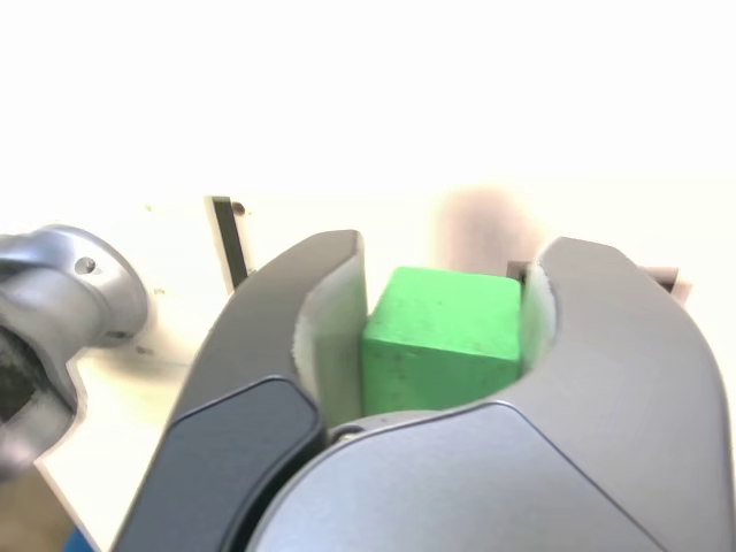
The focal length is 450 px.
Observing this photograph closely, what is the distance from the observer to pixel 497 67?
0.219m

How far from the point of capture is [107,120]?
26.7cm

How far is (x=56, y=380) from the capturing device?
28.2 cm

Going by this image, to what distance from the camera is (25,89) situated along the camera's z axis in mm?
264

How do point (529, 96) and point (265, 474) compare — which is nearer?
point (265, 474)

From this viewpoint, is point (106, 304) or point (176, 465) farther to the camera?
point (106, 304)

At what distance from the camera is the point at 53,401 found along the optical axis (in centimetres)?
28.4

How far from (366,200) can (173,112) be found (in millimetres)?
123

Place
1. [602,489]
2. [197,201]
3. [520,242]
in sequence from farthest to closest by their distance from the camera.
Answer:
[197,201]
[520,242]
[602,489]

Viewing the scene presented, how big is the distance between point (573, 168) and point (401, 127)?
94 millimetres

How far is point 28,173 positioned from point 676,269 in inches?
16.18

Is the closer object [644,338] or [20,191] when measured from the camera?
[644,338]

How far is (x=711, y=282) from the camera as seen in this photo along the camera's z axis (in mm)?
257

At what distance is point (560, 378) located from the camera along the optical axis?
2.51 inches

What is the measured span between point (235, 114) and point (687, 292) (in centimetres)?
28.3

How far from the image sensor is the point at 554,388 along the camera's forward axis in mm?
63

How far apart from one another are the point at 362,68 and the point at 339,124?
32 millimetres

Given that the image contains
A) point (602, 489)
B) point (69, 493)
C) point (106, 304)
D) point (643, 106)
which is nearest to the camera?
point (602, 489)

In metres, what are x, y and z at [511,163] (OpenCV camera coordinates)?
(0.079, -0.061, 0.242)

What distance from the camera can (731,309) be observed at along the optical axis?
0.264 metres

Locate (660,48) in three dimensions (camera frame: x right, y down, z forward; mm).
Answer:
(135, -104, 203)

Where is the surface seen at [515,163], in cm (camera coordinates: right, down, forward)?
(8.1, -6.1, 24.1)
